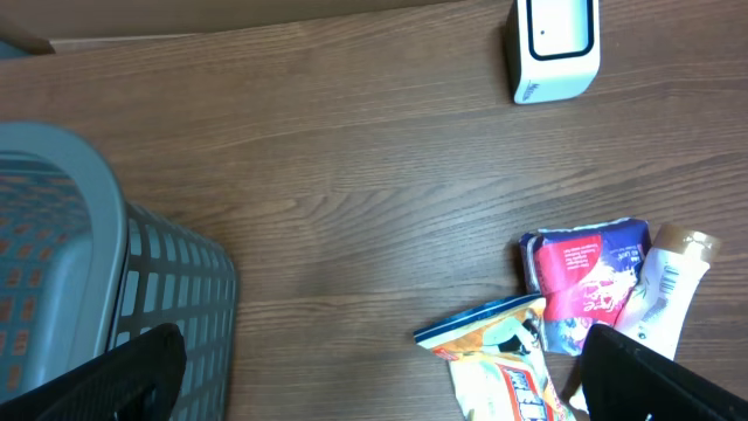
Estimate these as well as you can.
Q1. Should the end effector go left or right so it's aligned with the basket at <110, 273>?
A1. Measured against the claw, the basket at <110, 273> lies left.

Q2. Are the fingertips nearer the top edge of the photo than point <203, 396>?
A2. Yes.

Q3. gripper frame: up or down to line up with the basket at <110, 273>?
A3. For pointing at the basket at <110, 273>, the required vertical shift in the end effector's frame is down.

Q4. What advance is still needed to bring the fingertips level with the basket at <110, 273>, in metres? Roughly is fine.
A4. The remaining forward travel before the fingers are even with the basket at <110, 273> is 0.09 metres.

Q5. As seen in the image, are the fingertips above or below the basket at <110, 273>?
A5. The fingertips appear below the basket at <110, 273> in the image.

